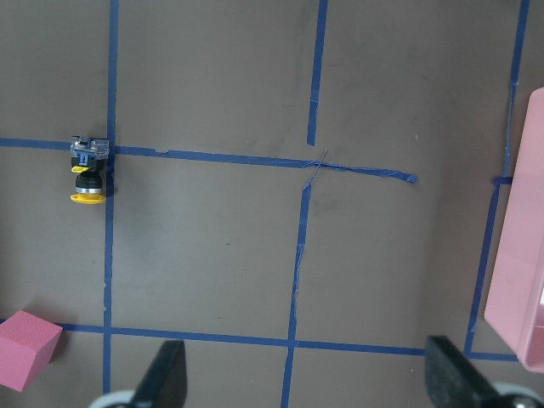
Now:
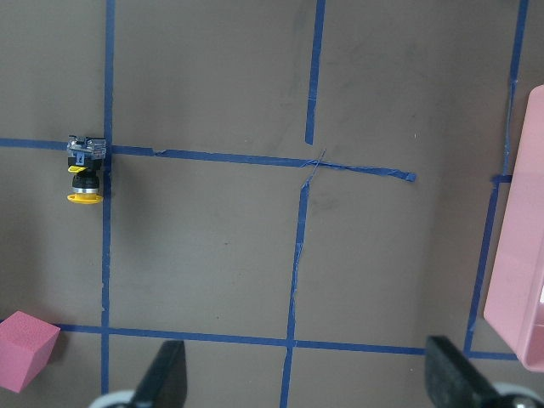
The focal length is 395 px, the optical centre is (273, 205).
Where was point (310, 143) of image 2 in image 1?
[312, 144]
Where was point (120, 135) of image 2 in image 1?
[123, 136]
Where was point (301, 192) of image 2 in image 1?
[303, 193]
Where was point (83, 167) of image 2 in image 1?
[86, 167]
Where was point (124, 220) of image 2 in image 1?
[126, 220]
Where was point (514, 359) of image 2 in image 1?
[515, 360]
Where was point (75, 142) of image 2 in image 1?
[78, 142]
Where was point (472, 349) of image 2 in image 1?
[472, 350]
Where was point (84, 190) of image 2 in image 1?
[87, 190]
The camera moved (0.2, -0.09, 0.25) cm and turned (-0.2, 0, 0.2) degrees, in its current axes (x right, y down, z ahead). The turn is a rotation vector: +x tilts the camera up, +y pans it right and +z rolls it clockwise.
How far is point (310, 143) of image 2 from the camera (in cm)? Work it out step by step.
Match in image 1: (312, 144)
Lens distortion: small
Corrected for the turn = (312, 144) rotated by (0.2, 0, -0.2) degrees = (312, 142)
Shift in x = 312 - 310 = 2 px, too small to triangulate
Estimated depth: about 47.8 cm
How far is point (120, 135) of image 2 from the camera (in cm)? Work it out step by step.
Match in image 1: (123, 136)
Lens distortion: small
Corrected for the turn = (123, 136) rotated by (0.2, 0, -0.2) degrees = (123, 135)
Shift in x = 123 - 120 = 3 px, too small to triangulate
Estimated depth: about 47.5 cm
